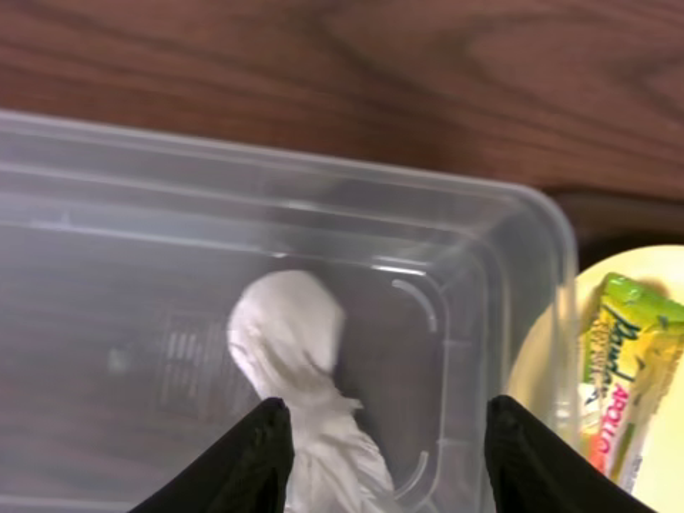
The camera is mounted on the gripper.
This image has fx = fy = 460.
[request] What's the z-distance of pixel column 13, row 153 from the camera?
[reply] 0.227 m from the camera.
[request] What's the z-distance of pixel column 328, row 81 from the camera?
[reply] 0.252 m from the camera.
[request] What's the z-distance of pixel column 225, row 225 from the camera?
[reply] 0.228 m from the camera.
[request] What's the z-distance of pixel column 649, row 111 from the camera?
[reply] 0.254 m from the camera.
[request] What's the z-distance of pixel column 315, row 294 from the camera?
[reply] 0.214 m from the camera.
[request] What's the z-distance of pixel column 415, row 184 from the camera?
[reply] 0.233 m from the camera.
